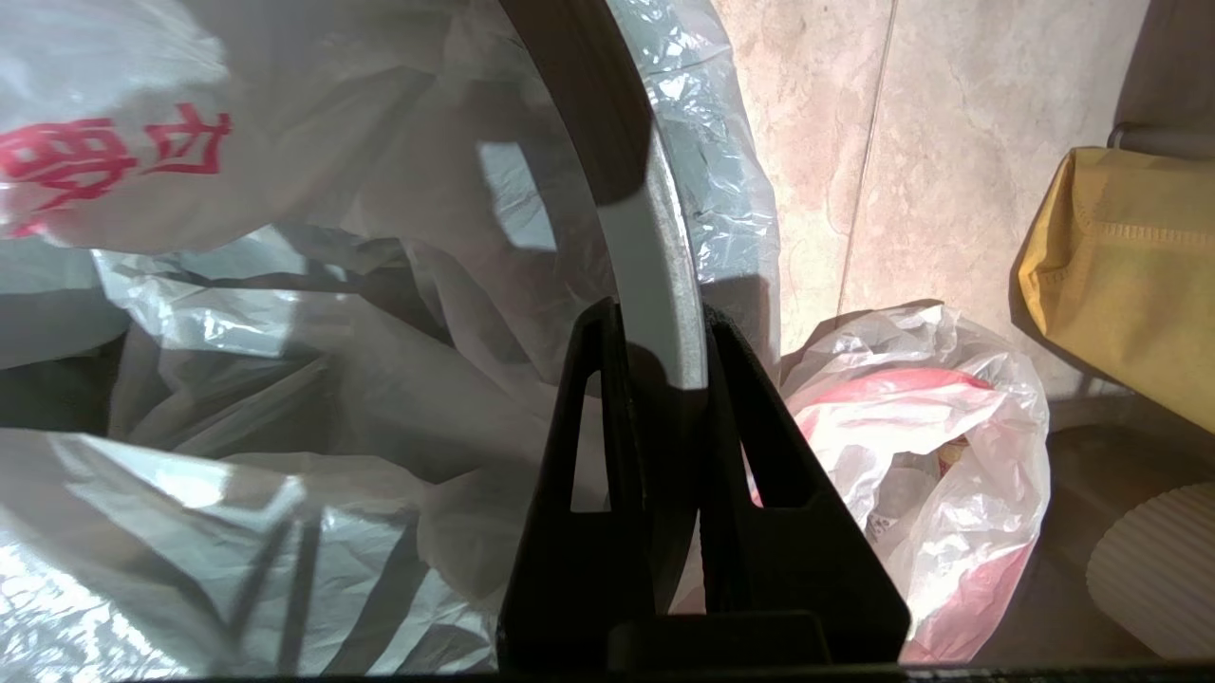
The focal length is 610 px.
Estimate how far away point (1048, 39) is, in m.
0.43
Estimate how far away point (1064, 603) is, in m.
0.63
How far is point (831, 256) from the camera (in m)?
0.46
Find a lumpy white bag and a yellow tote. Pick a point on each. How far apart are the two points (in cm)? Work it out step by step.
Lumpy white bag: at (911, 447), depth ≈ 42.8 cm
Yellow tote: at (1120, 276), depth ≈ 43.1 cm
Offset in the image plane ≈ 19.3 cm
Depth offset = 43.1 - 42.8 = 0.3 cm
Distance = √(offset in the image plane² + depth offset²) = √(19.3² + 0.3²) = 19.3 cm
